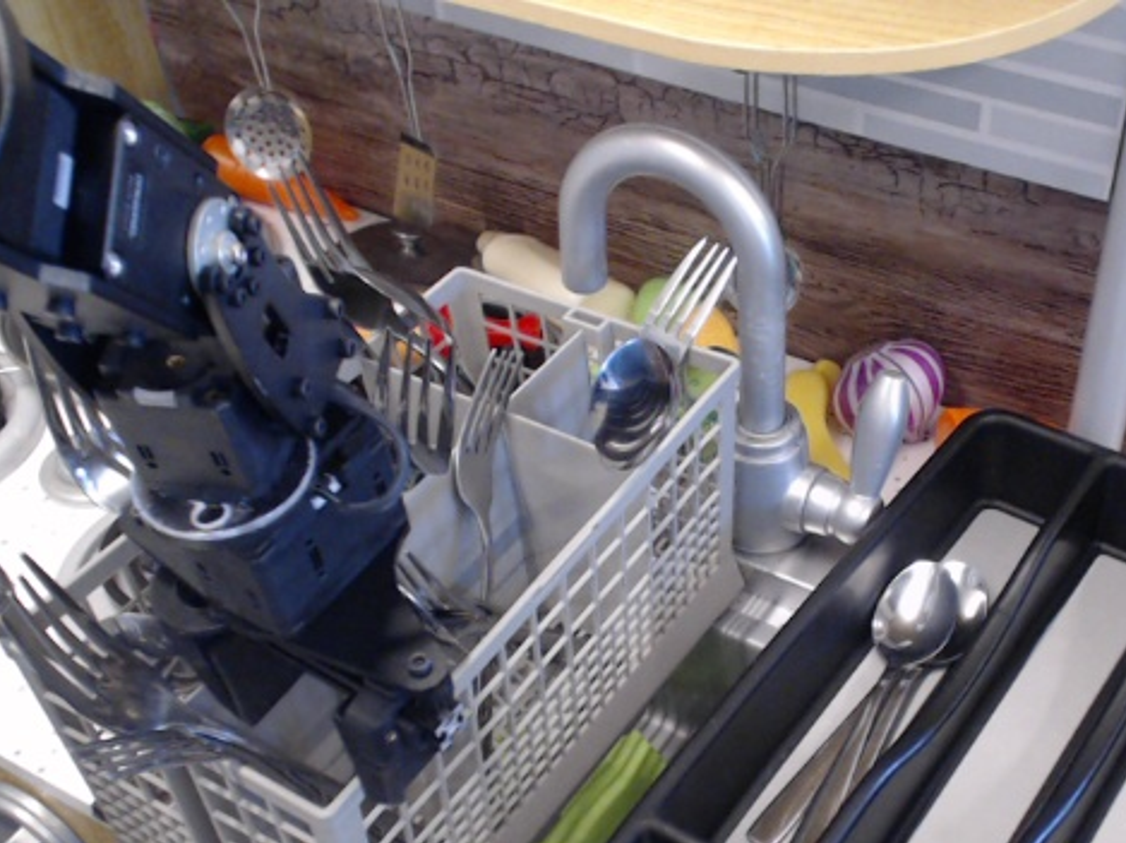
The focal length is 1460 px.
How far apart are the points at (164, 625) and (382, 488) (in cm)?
7.6
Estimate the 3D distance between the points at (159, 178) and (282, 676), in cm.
20.0
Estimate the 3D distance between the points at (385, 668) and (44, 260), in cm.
13.7
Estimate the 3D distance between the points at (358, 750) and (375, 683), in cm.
2.4
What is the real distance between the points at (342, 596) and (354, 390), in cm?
5.2
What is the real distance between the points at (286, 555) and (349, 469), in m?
0.025
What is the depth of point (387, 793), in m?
0.386
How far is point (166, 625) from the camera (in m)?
0.383
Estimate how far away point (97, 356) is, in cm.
30.7
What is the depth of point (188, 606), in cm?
38.1
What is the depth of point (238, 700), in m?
0.409
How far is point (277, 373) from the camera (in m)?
0.299
